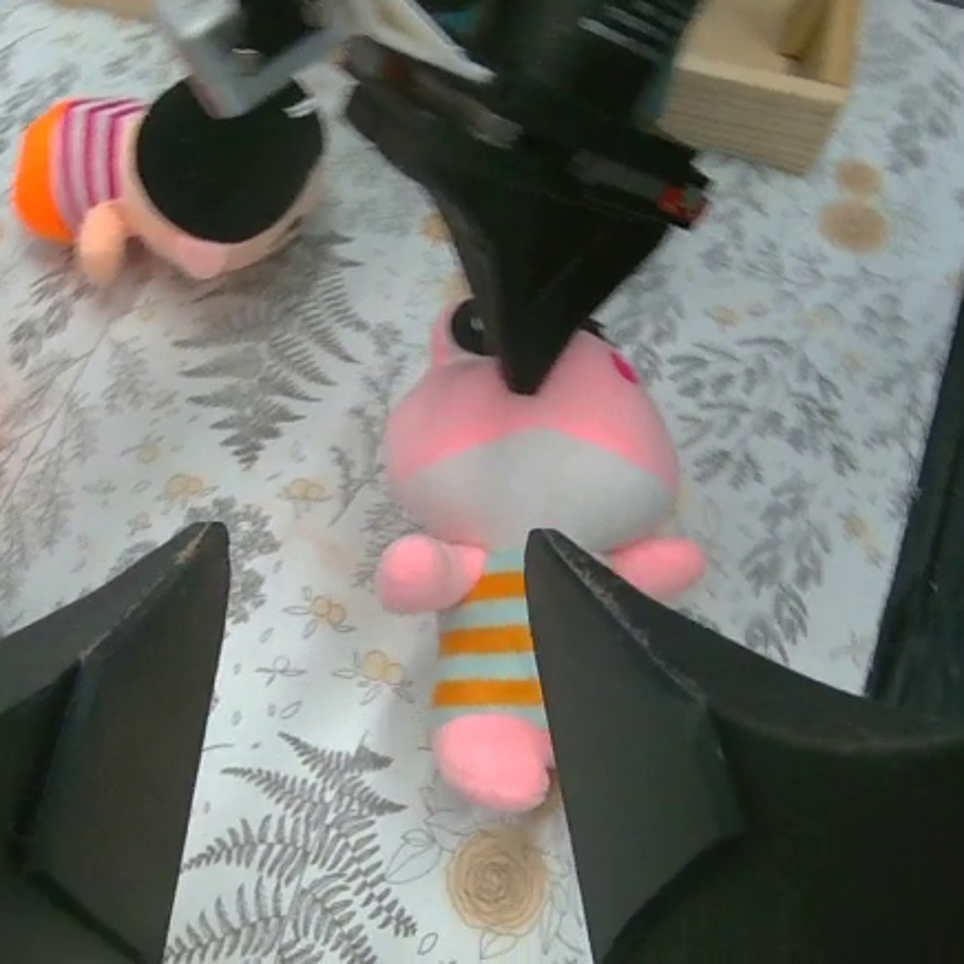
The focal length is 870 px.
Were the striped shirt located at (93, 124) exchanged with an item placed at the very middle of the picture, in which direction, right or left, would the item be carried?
left
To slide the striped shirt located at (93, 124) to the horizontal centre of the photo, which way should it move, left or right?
right
